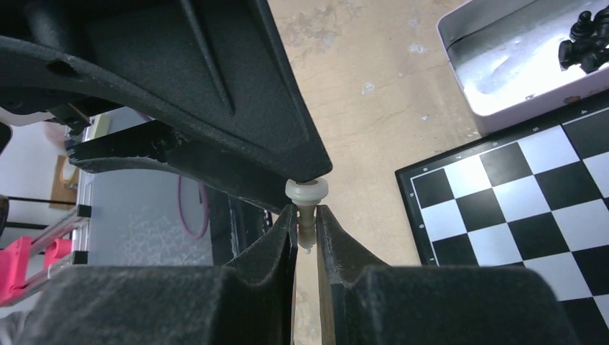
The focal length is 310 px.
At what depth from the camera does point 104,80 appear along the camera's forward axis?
0.089 m

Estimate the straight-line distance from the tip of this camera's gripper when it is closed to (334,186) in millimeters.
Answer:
230

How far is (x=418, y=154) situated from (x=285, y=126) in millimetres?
258

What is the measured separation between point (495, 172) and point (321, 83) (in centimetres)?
24.9

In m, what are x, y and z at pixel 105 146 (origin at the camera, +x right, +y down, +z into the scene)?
(-0.107, -0.016, 0.161)

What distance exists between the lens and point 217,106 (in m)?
0.098

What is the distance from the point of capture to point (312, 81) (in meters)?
0.436

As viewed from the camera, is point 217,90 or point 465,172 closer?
point 217,90

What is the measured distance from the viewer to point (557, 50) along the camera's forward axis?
0.276 meters

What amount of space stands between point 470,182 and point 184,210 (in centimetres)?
43.3

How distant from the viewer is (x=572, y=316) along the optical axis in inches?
8.68

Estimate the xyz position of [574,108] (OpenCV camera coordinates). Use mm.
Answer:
(213, -56, 248)

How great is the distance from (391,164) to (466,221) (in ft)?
0.328

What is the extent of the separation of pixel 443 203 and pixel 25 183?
2.890 meters

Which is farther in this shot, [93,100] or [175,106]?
[93,100]

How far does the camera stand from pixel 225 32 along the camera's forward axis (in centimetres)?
10.4

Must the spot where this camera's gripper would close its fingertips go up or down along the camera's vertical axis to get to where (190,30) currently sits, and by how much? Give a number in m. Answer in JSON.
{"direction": "up", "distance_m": 0.063}

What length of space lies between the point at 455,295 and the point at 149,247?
0.614 m

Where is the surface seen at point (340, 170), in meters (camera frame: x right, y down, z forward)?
(0.036, -0.008, 0.378)

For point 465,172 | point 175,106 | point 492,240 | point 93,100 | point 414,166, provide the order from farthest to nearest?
point 414,166, point 465,172, point 492,240, point 93,100, point 175,106

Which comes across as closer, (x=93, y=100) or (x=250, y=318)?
(x=250, y=318)

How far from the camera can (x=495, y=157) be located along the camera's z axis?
27.2cm

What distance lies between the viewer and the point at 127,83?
0.298ft

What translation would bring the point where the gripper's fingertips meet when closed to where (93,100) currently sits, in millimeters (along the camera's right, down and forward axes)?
(-110, -54, 9)

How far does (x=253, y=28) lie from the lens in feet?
0.346

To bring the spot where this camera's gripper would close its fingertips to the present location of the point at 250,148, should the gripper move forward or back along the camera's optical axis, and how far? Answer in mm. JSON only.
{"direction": "back", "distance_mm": 52}

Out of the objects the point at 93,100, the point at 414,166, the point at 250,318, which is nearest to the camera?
the point at 250,318
